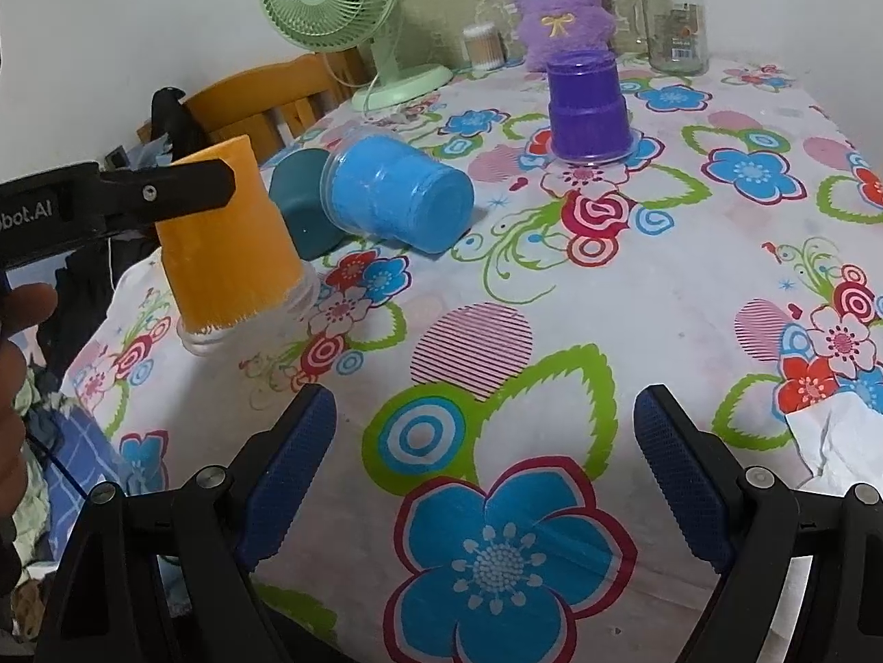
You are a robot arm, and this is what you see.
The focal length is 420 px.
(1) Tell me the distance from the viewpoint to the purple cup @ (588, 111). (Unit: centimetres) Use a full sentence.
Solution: In camera coordinates, the purple cup @ (588, 111) has a depth of 28.0 cm.
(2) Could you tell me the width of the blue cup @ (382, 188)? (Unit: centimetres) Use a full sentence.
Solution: The physical width of the blue cup @ (382, 188) comes out to 6.1 cm.
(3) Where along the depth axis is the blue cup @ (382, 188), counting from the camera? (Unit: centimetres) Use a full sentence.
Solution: The camera's distance to the blue cup @ (382, 188) comes out to 23.8 cm.
